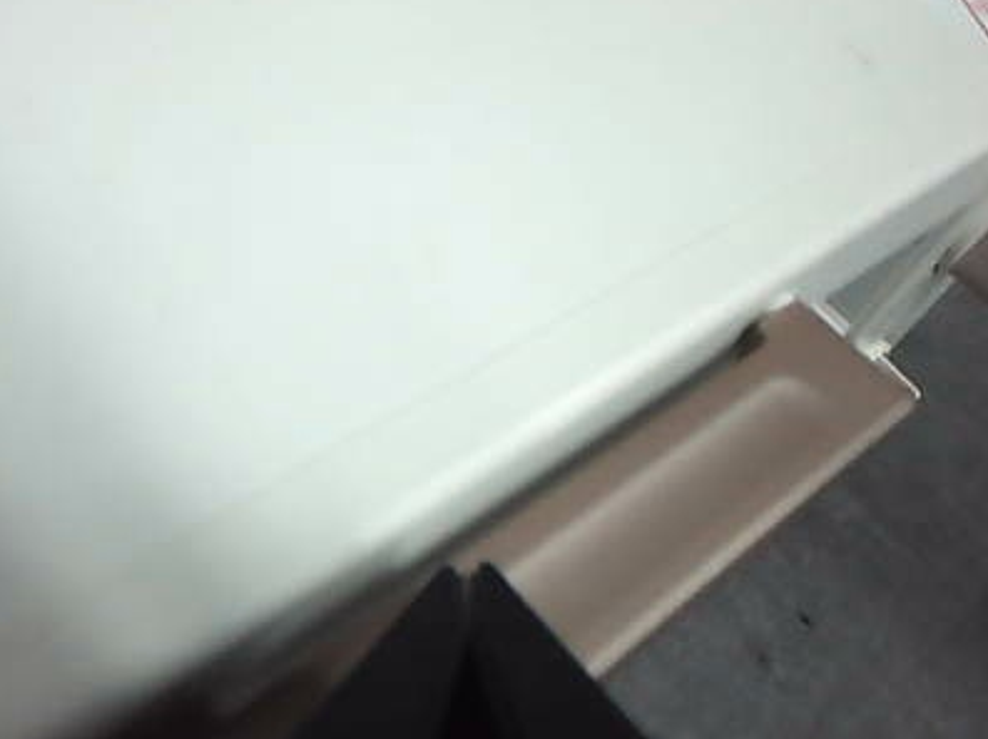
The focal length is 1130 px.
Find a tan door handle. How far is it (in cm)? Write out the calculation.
Position in the image: (727, 476)
Opposite edges: (648, 427), (742, 553)
Size in the image = √((742 − 648)² + (553 − 427)²) = 157 px
Physical size ≈ 2.3 cm
Depth = focal length × physical size ÷ size in the image = 1130 × 2.3 ÷ 157 = 16.6 cm
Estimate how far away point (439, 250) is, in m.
0.163
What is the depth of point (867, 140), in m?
0.205
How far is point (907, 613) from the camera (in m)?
0.394
